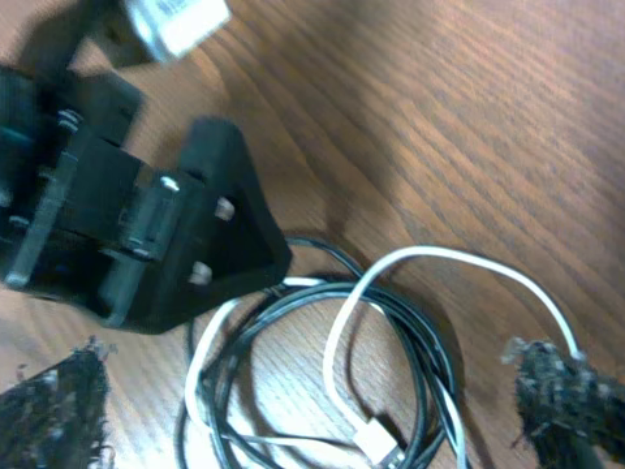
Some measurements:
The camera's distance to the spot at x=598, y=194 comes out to 21.1cm.
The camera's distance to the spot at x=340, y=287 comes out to 21.1cm.
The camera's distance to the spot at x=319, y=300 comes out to 21.7cm.
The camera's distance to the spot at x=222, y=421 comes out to 20.9cm.
